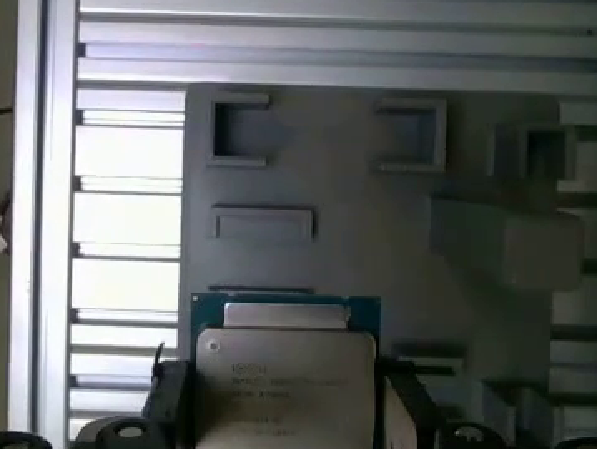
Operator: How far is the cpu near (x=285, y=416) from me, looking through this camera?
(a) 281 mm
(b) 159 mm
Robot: b
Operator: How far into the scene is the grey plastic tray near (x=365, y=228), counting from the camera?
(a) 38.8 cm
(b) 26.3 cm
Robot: a
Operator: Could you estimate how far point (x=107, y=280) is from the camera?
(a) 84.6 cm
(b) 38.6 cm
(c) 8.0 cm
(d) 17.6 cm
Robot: b
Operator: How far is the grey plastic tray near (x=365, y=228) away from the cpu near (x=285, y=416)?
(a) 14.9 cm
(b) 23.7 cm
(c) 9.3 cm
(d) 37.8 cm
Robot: b
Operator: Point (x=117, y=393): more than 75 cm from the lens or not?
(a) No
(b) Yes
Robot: a
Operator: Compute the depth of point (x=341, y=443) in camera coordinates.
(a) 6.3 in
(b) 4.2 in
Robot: a
